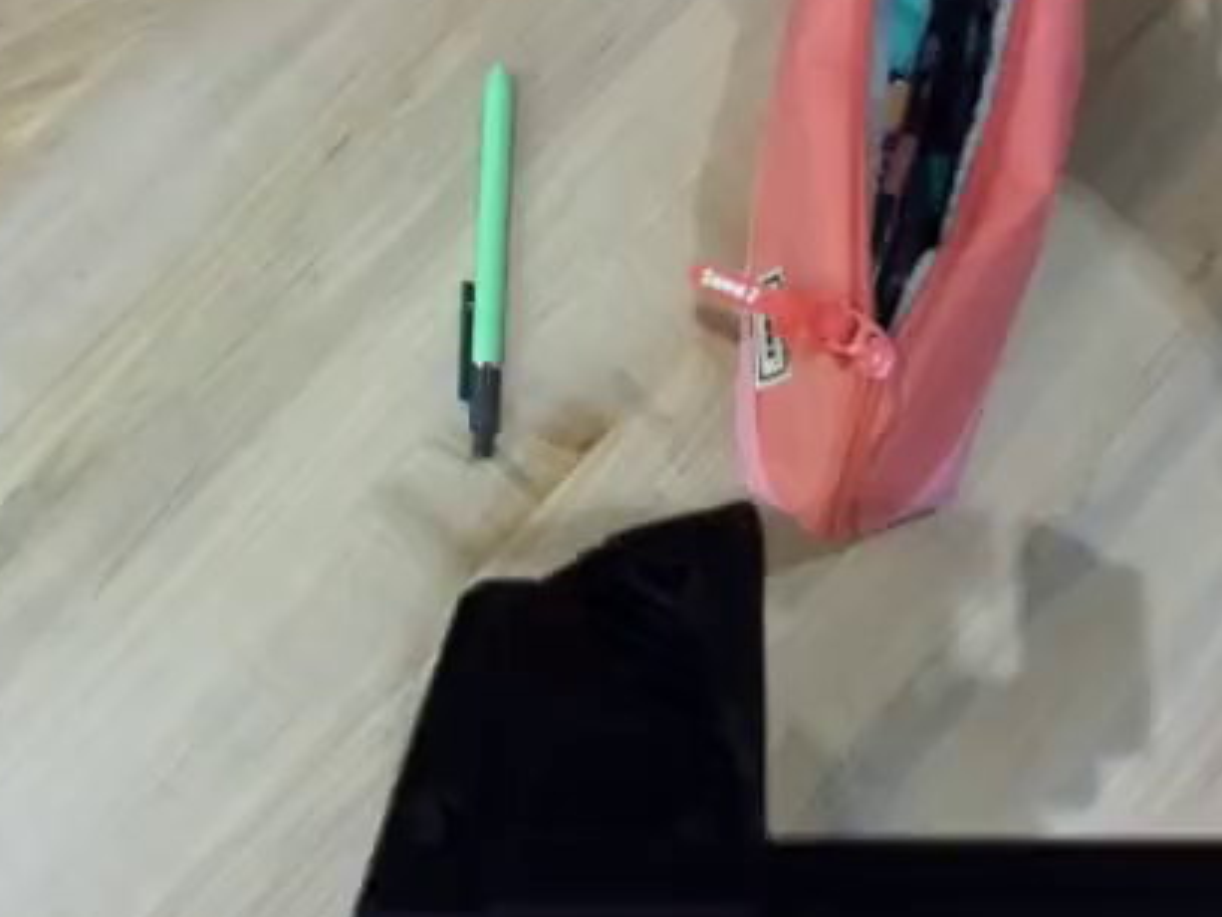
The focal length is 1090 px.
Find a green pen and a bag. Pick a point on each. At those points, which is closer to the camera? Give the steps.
Green pen: at (500, 97), depth ≈ 39.8 cm
Bag: at (870, 336), depth ≈ 30.5 cm
Depths: 30.5 < 39.8
Closer to the camera: bag
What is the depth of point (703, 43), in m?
0.412
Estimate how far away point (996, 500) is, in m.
0.393
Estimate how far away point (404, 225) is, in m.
0.398
